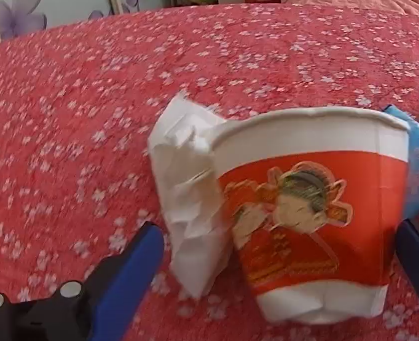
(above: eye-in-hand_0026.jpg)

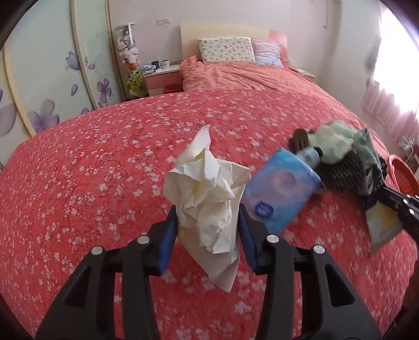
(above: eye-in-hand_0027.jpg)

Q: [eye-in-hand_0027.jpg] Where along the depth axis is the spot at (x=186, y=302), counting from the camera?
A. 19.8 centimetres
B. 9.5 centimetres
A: B
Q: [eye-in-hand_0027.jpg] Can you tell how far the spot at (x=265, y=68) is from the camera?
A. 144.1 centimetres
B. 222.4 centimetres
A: A
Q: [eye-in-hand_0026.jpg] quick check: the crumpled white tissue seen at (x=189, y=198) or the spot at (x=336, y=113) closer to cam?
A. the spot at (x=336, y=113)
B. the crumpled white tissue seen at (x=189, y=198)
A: A
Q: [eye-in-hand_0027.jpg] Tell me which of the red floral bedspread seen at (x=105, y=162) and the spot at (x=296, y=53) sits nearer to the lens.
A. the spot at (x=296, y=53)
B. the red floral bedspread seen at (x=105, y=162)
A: B
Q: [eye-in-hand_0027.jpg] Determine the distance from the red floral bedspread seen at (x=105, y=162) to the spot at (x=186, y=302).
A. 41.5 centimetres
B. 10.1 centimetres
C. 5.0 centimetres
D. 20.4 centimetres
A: D
